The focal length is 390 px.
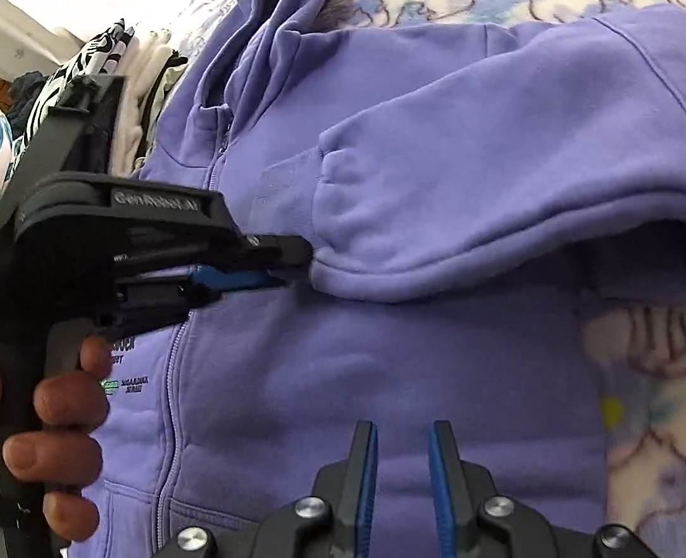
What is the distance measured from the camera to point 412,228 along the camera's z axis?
179 mm

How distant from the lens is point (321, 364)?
18.6 cm

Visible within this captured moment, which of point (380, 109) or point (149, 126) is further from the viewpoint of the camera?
point (149, 126)

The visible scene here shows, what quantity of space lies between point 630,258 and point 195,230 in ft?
0.565

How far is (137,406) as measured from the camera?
0.268m

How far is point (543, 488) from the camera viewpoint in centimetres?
11.2

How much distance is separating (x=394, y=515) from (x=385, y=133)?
7.67 inches

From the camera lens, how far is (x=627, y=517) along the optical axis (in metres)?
0.096

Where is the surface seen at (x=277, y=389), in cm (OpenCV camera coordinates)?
(-3.5, 5.7, 19.6)

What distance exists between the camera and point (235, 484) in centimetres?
18.9

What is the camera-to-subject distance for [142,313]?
0.476ft

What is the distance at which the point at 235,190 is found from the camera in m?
0.272

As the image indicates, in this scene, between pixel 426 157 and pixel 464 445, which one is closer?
pixel 464 445

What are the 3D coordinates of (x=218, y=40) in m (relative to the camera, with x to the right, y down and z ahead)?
(-0.158, -0.288, 0.385)

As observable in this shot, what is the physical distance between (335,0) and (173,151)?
224mm

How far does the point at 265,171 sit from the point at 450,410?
0.198 meters

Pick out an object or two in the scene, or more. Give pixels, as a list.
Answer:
- sleeve (527, 162)

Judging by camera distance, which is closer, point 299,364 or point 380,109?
point 299,364
